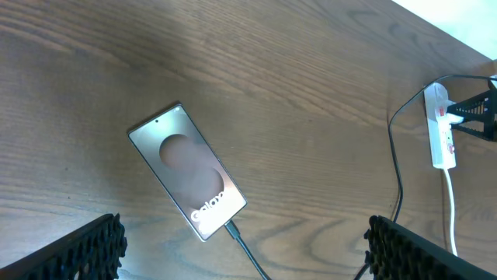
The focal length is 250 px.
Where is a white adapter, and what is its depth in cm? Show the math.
Position in the image: (437, 102)
Edges: (440, 84), (451, 167)
Apparent size = √((451 − 440)² + (167 − 84)²) = 84 px
Real size ≈ 20.3 cm
Distance from the camera = focal length × real size / apparent size = 250 × 20.3 / 84 = 60.4 cm
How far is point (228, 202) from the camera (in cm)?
33.8
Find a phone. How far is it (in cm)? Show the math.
Position in the image: (169, 143)
Edges: (153, 118), (225, 223)
Apparent size = √((225 − 153)² + (223 − 118)²) = 127 px
Real size ≈ 16.3 cm
Distance from the camera = focal length × real size / apparent size = 250 × 16.3 / 127 = 32.1 cm
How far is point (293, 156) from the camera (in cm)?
40.8
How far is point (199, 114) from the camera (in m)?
0.35
